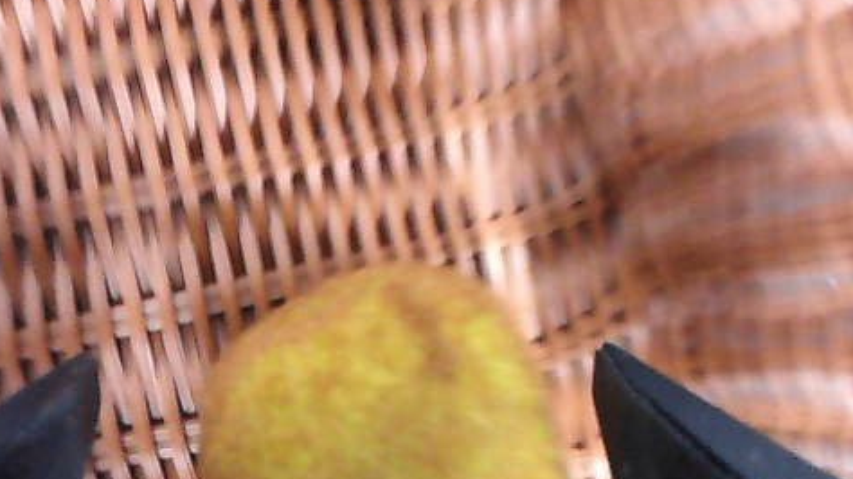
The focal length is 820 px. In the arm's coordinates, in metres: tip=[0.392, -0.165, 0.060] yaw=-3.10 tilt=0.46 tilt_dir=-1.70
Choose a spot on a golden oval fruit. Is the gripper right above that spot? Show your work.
Golden oval fruit: at (391, 445)
Spot straight below the gripper: (356, 372)
Error right in the picture ~ 0.002 m
Error up in the picture ~ -0.005 m
Picture right, in the arm's axes = (cos(yaw), sin(yaw)) = (cos(-3.10), sin(-3.10)) = (-0.999, -0.042)
Picture up, in the arm's axes = (-sin(yaw), cos(yaw)) = (0.042, -0.999)
Move = error right * picture right + error up * picture up = 0.002 * (-0.999, -0.042) + (-0.005) * (0.042, -0.999) = (-0.002, 0.005) m
New position = tip + move = (0.392, -0.165) + (-0.002, 0.005) = (0.390, -0.160) m
Distance to move = sqrt((-0.002)**2 + 0.005**2) = 0.005 m
Lined up (within 0.02 m)? 0.005 < 0.02, so yes
